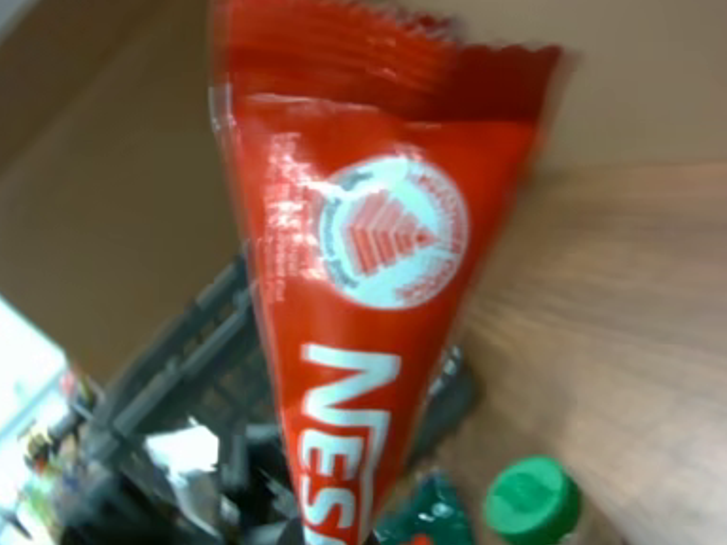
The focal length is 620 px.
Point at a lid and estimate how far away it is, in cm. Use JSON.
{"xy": [531, 508], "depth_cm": 42.2}
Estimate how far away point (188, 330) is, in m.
0.86
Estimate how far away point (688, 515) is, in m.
0.43
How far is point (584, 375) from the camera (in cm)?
60.7
